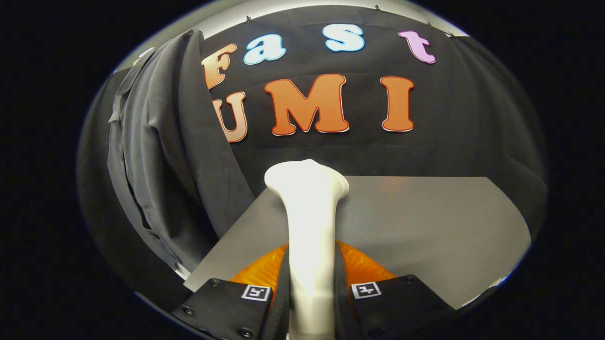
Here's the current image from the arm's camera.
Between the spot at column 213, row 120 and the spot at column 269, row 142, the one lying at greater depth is the spot at column 269, row 142.
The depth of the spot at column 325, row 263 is 3.8 inches.
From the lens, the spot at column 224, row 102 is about 28.8 inches away.
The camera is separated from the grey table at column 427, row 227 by 7.5 inches.
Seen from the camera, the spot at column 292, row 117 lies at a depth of 28.3 inches.
